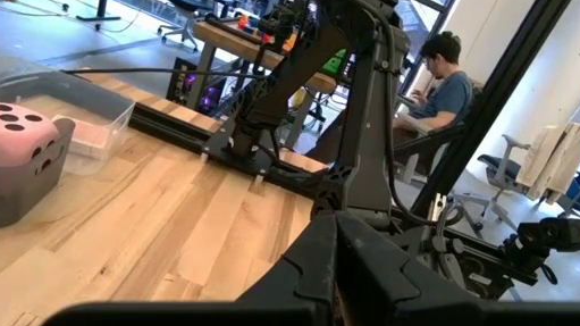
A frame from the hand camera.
Camera distance of the spot at pixel column 568, row 52? In metres, please.
Answer: 3.42 meters
Check if the spot at pixel column 53, row 205 is closer to camera than the spot at pixel column 106, row 58.
Answer: yes
For my depth test, please say which of the spot at pixel column 201, row 217 and the spot at pixel column 129, row 273 is the farther object.
Answer: the spot at pixel column 201, row 217
In this image, is the spot at pixel column 185, row 14 over 2.1 meters away from the camera?
Answer: yes
